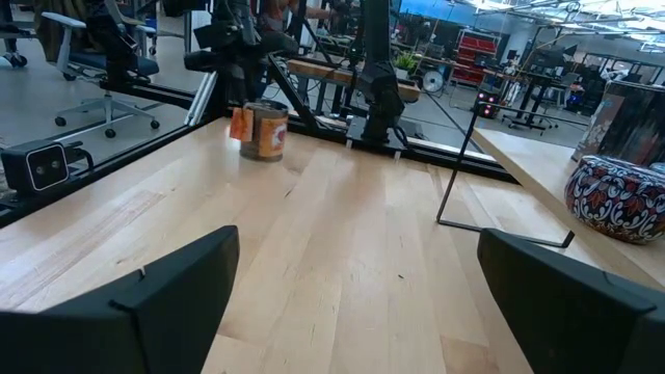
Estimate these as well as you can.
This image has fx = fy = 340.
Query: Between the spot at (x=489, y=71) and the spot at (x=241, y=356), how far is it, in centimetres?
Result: 387.8 cm.
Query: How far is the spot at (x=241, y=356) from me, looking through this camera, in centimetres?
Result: 24.7 cm.
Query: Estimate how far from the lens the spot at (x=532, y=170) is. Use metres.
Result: 0.290 m.
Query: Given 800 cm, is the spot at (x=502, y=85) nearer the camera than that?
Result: Yes.
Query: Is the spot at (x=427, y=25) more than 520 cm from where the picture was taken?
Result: No.
